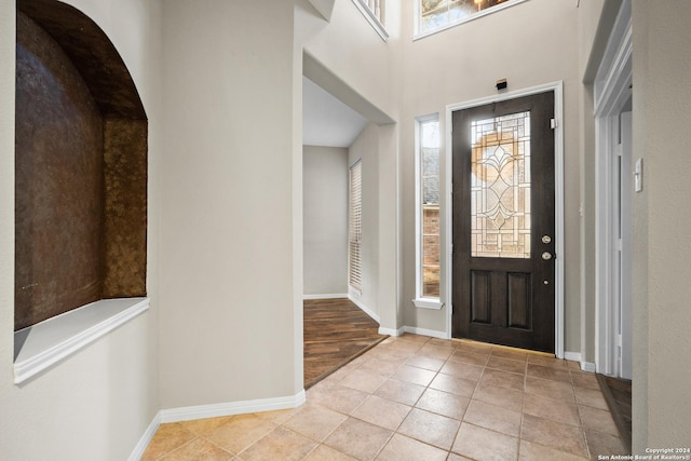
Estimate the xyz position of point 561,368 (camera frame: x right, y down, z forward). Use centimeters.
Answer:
(180, 115, 259)

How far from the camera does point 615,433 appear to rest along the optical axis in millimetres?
1745

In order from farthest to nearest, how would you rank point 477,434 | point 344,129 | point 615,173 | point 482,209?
point 344,129 > point 482,209 > point 615,173 > point 477,434

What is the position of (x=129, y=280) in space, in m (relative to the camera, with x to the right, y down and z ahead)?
(-1.16, 0.27, 1.68)

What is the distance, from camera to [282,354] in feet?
6.75

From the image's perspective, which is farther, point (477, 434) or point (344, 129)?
point (344, 129)

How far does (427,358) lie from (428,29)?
349 centimetres

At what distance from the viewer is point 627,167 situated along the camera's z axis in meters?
2.26

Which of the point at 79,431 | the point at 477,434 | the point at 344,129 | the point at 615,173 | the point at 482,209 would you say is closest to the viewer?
the point at 79,431

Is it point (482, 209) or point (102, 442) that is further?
point (482, 209)

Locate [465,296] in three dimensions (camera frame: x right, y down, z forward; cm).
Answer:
(125, 68, 323)

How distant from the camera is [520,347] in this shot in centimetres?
297

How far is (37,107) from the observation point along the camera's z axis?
1.19m

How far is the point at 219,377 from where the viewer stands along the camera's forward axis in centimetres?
195

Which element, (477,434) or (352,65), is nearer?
(477,434)

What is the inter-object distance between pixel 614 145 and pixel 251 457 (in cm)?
321

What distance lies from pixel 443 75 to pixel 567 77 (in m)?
1.13

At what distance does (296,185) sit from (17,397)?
1565 mm

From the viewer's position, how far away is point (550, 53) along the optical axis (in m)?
2.84

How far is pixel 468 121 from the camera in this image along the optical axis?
324cm

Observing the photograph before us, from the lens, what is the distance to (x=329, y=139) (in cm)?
537

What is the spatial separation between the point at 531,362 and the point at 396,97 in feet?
9.70

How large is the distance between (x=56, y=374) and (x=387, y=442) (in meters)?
1.53
